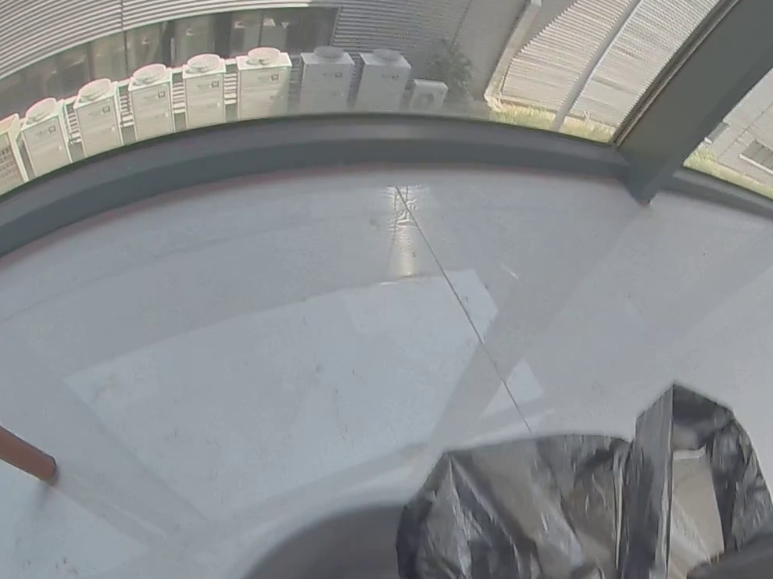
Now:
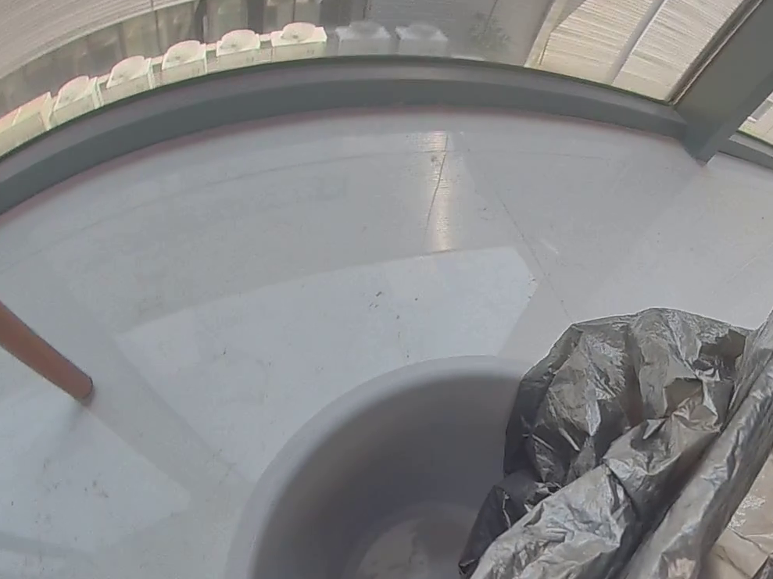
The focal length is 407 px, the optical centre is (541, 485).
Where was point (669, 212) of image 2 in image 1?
[608, 259]
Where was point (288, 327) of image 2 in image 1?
[236, 404]
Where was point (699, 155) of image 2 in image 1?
[641, 196]
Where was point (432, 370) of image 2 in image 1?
[342, 503]
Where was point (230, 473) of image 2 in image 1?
[190, 549]
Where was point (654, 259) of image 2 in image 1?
[591, 310]
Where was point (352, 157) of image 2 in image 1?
[295, 223]
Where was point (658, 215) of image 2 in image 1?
[597, 263]
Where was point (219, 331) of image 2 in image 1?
[172, 411]
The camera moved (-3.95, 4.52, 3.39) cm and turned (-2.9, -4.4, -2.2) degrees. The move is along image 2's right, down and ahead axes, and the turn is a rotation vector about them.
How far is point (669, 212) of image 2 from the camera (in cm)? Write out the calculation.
Match in image 1: (608, 259)
Lens distortion: too large to triangulate
Depth by eye ≈ 70.0 cm
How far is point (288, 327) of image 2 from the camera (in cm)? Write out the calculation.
Match in image 1: (236, 404)
Lens distortion: too large to triangulate
Depth by eye ≈ 37.4 cm
